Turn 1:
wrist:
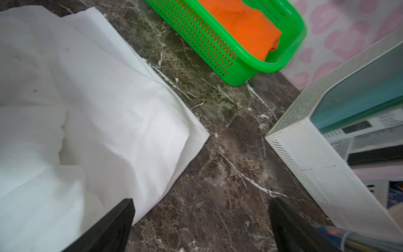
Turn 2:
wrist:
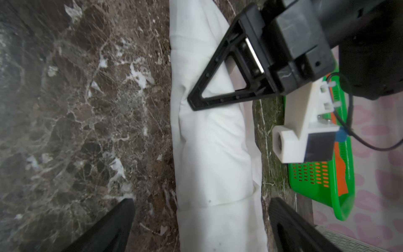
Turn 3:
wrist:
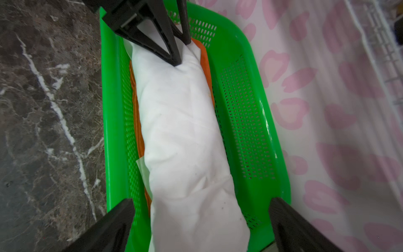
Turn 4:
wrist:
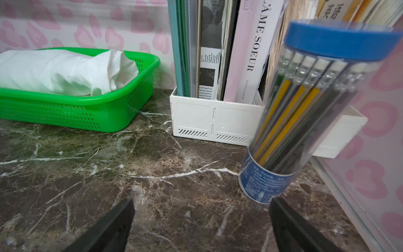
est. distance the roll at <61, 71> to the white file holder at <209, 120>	26 cm.
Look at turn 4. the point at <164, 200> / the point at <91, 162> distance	15 cm.
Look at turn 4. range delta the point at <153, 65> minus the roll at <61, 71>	12 cm.
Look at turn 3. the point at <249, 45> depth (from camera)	30 cm.
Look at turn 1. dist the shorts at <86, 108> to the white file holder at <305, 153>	35 cm.
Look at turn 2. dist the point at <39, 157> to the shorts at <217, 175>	14 cm.
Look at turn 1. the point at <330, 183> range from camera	24 cm.
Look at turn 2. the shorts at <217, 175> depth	14 cm.
